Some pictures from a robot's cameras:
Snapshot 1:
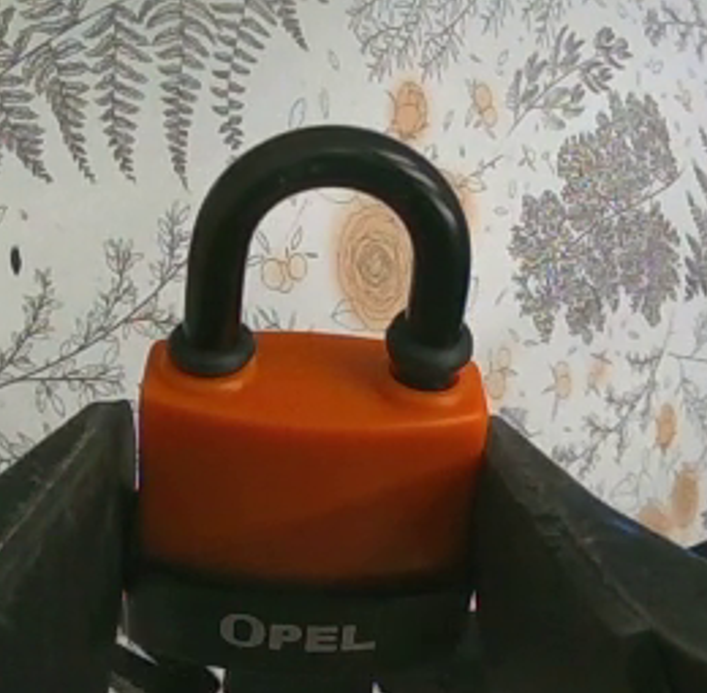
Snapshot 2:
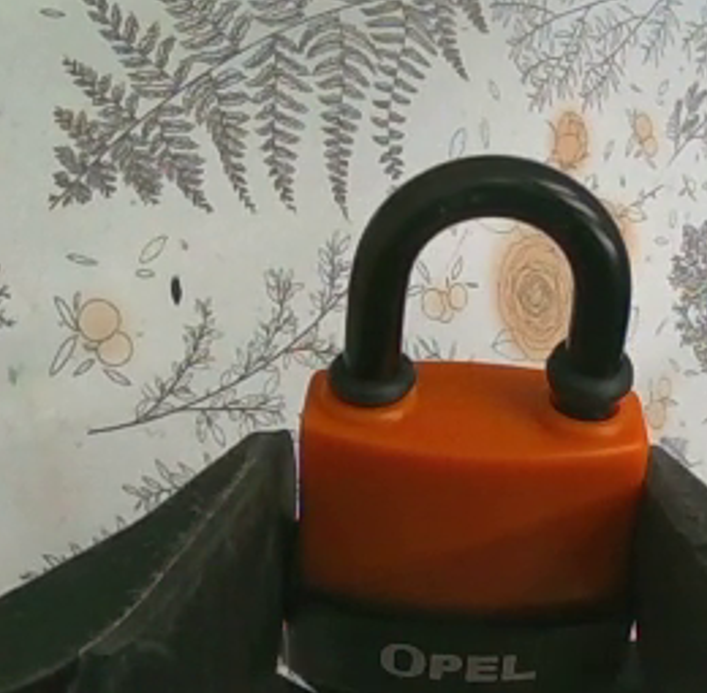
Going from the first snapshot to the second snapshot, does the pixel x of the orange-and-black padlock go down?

no

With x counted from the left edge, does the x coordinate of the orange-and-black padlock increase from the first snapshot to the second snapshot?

yes

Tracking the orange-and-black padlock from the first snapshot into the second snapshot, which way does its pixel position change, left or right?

right

